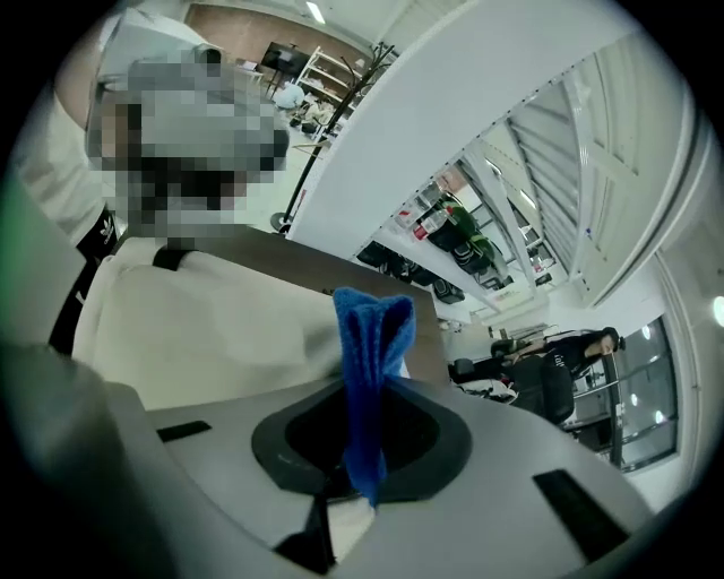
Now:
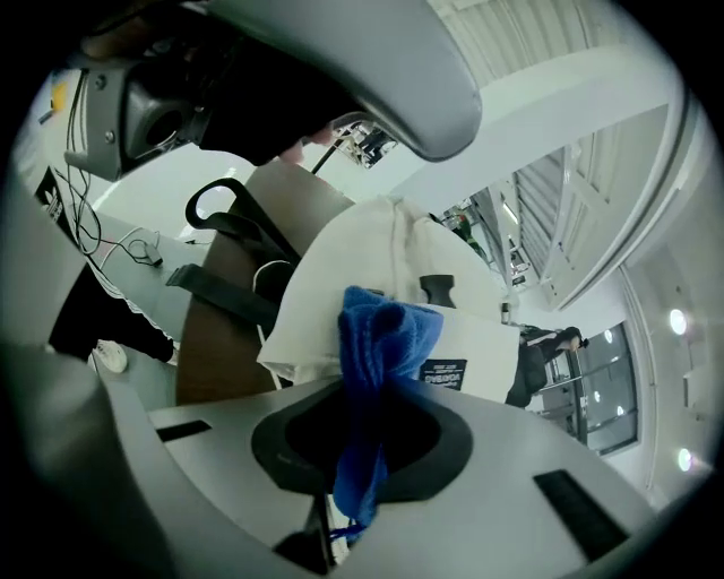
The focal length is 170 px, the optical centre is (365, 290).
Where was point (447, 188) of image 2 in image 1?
[389, 169]
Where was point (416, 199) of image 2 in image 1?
[352, 195]
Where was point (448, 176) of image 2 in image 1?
[383, 153]
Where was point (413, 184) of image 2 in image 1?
[337, 177]
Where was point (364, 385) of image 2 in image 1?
on the gripper
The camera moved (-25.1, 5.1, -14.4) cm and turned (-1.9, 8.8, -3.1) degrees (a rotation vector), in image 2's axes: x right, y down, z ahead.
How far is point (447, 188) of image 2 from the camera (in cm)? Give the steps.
Match in image 1: (389, 169)
Lens distortion: too large to triangulate
Estimated depth ≈ 48.1 cm
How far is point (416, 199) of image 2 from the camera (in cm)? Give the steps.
Match in image 1: (352, 195)
Lens distortion: too large to triangulate
Estimated depth ≈ 52.3 cm
